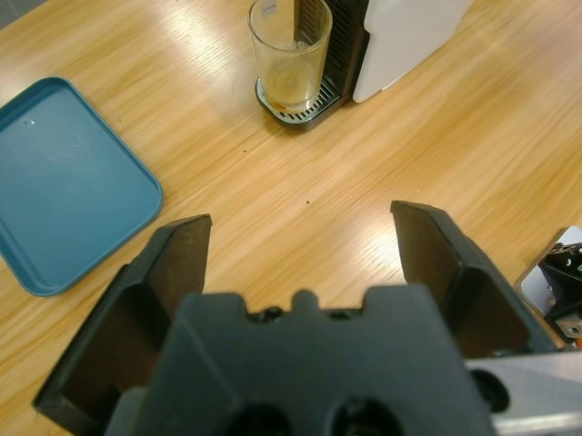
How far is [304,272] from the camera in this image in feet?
0.95

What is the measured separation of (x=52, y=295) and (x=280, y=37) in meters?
0.35

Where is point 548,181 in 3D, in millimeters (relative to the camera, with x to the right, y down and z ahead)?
(306, -66, 322)

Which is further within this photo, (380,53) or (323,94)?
(323,94)

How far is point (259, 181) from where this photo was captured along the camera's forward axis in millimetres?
313

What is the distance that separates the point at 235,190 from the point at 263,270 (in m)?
0.10

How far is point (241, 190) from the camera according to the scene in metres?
0.31

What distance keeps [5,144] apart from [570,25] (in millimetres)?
807

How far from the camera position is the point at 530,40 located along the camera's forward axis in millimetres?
372

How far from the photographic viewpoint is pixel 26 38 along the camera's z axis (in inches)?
13.74

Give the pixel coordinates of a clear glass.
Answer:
(291,57)

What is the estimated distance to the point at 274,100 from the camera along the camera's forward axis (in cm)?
29.0

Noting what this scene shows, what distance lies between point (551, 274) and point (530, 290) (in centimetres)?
2.6

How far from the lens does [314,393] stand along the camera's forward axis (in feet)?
0.14

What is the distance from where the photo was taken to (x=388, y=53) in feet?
0.92

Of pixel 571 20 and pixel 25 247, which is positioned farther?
pixel 571 20

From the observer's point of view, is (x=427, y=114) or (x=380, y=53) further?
(x=427, y=114)

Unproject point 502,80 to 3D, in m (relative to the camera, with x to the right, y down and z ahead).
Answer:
(0.273, -0.207, 0.354)
